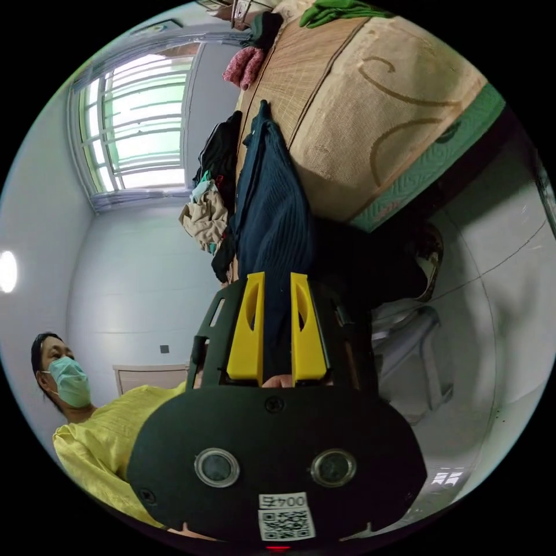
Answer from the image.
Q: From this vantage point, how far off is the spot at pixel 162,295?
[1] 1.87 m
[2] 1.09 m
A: 1
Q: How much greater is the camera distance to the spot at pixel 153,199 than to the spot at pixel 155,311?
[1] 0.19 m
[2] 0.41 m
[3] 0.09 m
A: 2
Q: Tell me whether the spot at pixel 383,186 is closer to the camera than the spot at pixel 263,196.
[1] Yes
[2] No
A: 1
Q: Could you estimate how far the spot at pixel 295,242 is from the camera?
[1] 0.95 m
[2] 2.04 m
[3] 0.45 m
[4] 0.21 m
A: 4
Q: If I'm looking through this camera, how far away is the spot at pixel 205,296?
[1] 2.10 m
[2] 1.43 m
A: 1
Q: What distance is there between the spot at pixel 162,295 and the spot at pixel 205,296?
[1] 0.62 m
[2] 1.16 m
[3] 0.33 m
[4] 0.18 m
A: 1
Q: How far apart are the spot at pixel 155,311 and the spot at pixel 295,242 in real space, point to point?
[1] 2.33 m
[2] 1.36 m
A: 1
